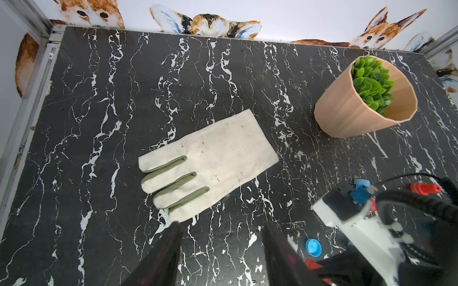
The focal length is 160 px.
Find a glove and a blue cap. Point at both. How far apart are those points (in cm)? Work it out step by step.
Glove: pixel (196, 169), depth ≈ 30.4 cm
Blue cap: pixel (312, 244), depth ≈ 29.9 cm
Gap across the image ≈ 25.5 cm
Depth gap = 30.4 − 29.9 = 0.5 cm
Distance = √(gap across the image² + depth gap²) = √(25.5² + 0.5²) = 25.5 cm
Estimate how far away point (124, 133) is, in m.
0.316
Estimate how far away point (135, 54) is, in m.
0.378
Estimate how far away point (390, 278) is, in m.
0.156
